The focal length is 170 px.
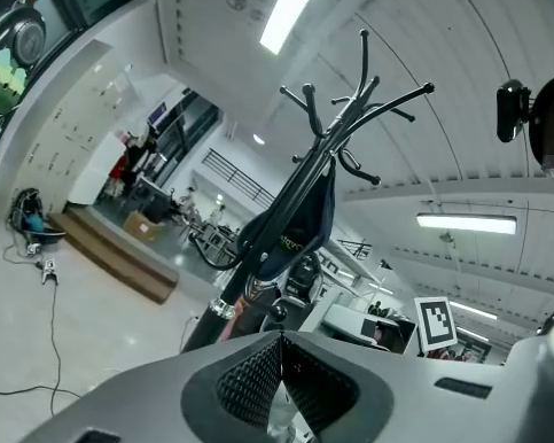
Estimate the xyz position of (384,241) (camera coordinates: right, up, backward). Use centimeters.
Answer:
(239.8, -40.1, -346.1)

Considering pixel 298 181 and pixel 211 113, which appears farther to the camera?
pixel 211 113

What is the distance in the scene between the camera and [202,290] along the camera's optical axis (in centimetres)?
254.9

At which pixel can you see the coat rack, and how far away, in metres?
(311, 180), 0.332 metres

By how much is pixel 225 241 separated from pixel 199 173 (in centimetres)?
420.5

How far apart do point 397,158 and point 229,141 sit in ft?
22.900

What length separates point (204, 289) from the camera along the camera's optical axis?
257.1 centimetres

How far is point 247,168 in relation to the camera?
735.9 centimetres

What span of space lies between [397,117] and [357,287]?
3.006 m

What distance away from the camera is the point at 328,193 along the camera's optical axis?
0.344 metres

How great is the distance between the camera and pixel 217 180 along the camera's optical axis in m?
6.967

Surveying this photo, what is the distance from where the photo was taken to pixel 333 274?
2562 millimetres

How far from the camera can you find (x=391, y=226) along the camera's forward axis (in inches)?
117.03

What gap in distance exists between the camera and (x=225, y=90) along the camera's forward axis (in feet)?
7.447

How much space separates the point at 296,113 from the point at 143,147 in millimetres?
2639

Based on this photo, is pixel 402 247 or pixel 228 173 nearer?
pixel 402 247

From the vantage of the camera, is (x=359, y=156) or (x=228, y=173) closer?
(x=359, y=156)

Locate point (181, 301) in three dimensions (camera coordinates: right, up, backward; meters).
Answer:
(-1.255, -1.015, -1.949)
